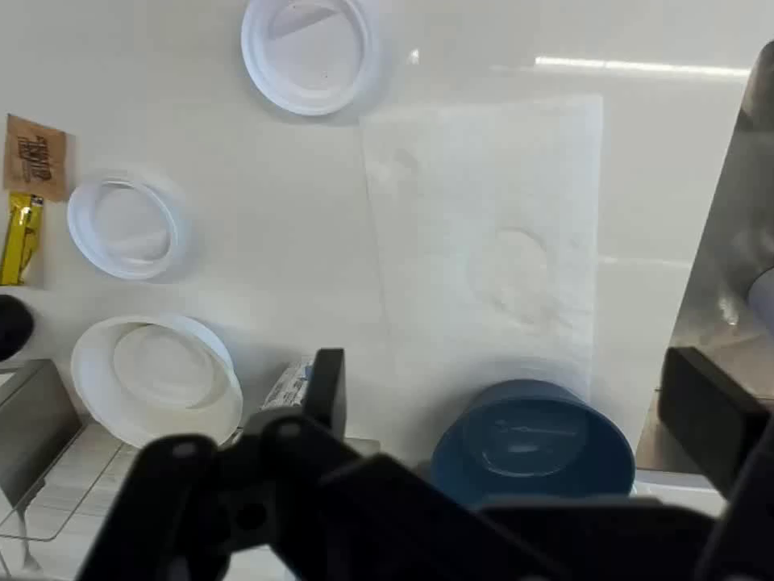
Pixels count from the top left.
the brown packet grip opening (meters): 0.052
